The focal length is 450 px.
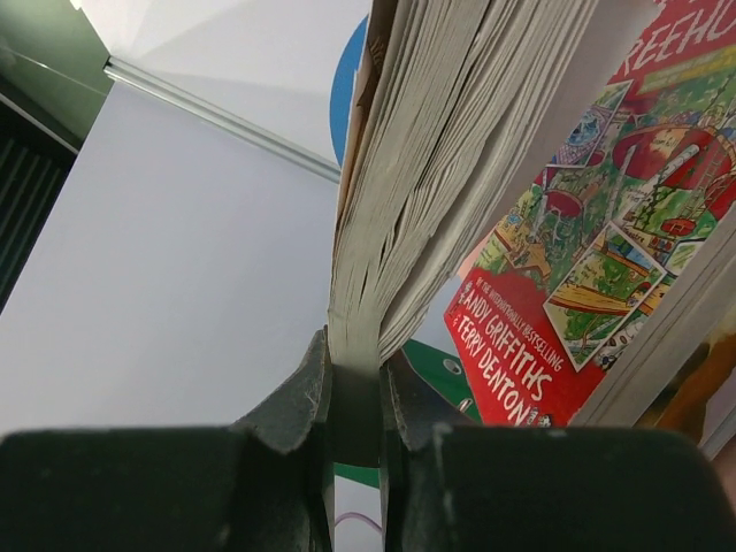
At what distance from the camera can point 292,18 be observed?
50.6cm

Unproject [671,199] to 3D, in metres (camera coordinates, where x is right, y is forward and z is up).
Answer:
(0.090, 0.131, 0.023)

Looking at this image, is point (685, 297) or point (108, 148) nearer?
point (685, 297)

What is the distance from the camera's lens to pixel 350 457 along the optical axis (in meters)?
0.111

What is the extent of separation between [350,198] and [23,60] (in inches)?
77.26

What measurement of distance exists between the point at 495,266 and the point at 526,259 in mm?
27

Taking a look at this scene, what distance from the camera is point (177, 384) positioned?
2.860 ft

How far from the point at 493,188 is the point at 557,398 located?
8.2 centimetres

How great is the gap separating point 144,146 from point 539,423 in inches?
35.34

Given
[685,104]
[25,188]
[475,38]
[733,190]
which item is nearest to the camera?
[475,38]

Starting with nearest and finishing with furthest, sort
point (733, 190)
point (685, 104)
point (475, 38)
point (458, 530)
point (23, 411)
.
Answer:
point (458, 530) → point (475, 38) → point (733, 190) → point (685, 104) → point (23, 411)

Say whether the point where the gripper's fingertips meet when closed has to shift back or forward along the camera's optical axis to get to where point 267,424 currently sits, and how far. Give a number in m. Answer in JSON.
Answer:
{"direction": "back", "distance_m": 0.074}

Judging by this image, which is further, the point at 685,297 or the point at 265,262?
the point at 265,262

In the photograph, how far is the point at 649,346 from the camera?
0.124 m

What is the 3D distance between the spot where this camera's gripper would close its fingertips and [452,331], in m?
0.101

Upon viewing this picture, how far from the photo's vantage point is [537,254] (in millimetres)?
190

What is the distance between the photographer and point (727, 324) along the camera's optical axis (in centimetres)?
11.7

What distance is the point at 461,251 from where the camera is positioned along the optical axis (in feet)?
0.336

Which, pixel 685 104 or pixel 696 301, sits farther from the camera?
pixel 685 104

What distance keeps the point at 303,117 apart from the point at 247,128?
0.166 m

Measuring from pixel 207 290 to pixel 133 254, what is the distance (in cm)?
15.1

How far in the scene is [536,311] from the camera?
172mm

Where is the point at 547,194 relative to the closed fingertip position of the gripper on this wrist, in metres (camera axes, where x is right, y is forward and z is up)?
(0.084, 0.053, 0.058)

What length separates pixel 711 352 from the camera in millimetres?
119

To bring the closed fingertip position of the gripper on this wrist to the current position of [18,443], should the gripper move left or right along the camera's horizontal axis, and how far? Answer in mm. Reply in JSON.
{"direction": "left", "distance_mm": 24}

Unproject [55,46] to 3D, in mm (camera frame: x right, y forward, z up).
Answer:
(-914, 1311, 679)

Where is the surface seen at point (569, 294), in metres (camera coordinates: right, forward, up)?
(0.072, 0.157, -0.006)
